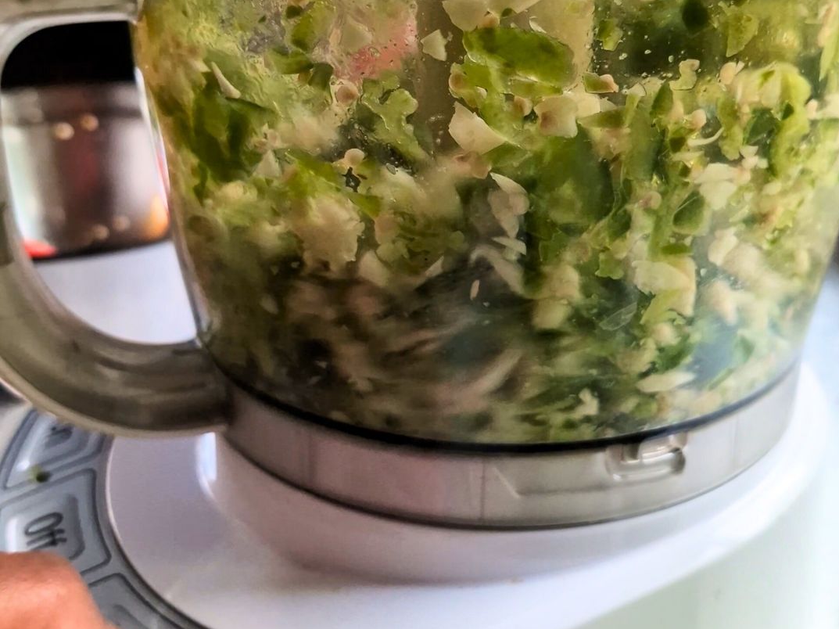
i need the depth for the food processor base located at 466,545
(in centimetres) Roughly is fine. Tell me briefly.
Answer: 35cm from the camera.
